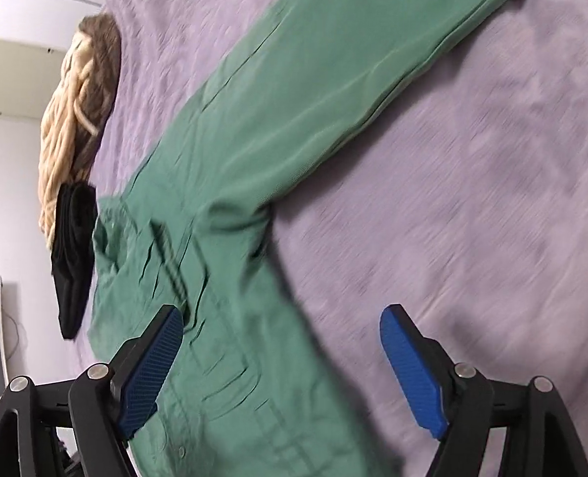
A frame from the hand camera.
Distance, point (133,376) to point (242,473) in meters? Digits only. 0.215
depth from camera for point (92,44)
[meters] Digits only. 0.501
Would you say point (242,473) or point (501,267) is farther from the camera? point (242,473)
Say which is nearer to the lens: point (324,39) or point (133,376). point (133,376)
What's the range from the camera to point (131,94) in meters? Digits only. 0.490
